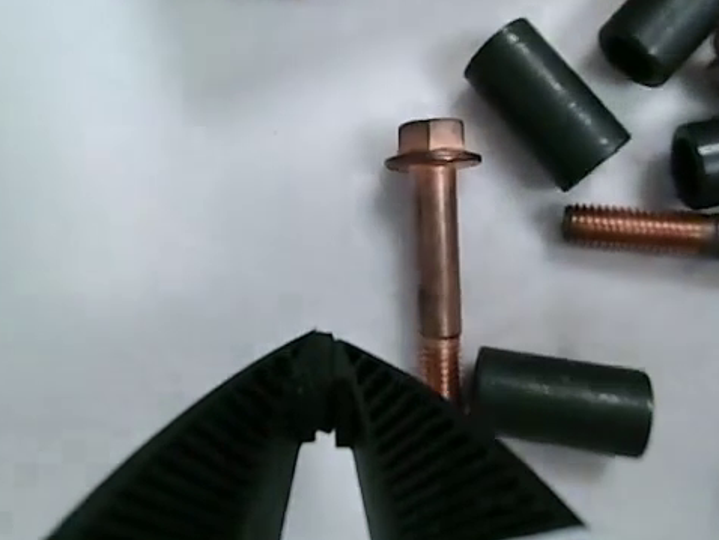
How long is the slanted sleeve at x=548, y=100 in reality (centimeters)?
Approximately 3.5 cm.

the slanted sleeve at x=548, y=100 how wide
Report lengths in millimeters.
Around 17 mm, I'd say.

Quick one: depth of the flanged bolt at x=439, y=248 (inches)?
Roughly 5.9 in.

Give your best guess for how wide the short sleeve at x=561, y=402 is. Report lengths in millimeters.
Best guess: 18 mm.

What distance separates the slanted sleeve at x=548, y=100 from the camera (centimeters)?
Approximately 14.3 cm.

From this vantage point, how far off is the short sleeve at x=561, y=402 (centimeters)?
14.0 cm, roughly.

